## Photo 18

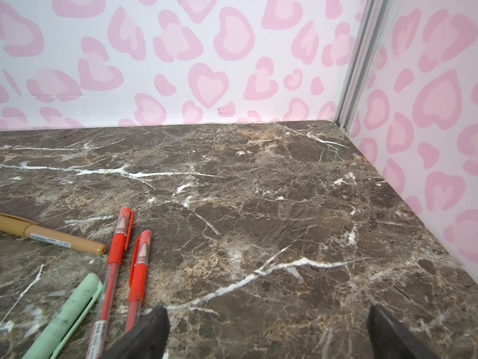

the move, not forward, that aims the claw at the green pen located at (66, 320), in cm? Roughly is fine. Slide 15 centimeters left and 6 centimeters down.
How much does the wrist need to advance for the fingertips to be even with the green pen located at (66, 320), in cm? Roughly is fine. 3 centimeters ahead.
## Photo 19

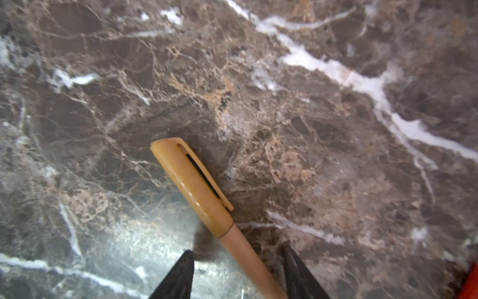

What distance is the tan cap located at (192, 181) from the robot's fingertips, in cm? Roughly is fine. 4 centimeters away.
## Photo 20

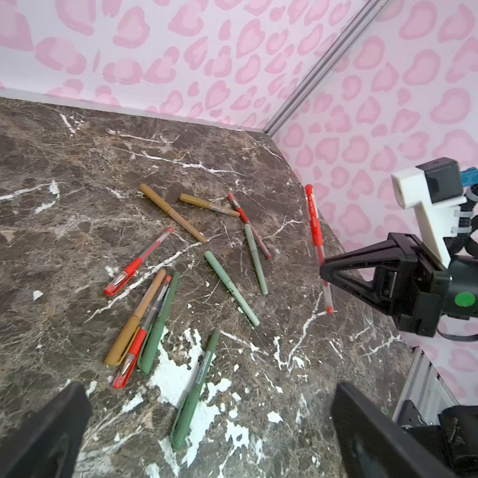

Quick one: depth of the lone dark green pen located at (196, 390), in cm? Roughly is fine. About 33 centimeters from the camera.
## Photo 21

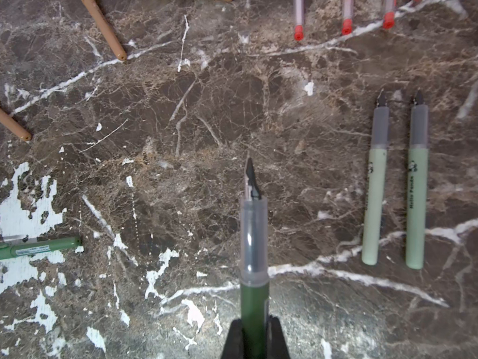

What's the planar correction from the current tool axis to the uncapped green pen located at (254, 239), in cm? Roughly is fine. Move 0 centimeters right and 3 centimeters up.
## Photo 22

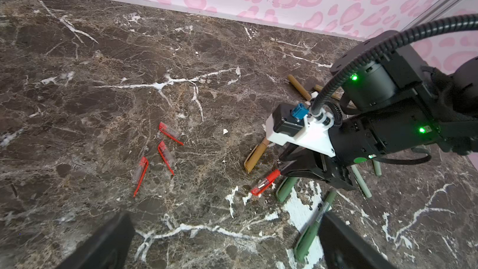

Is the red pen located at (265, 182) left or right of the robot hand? Right, judging by the image.
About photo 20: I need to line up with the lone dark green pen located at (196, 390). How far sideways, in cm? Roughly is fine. 1 centimeter left, approximately.
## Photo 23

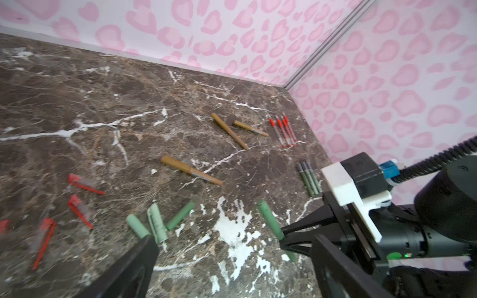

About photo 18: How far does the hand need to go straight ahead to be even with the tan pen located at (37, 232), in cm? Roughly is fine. Approximately 10 centimeters.
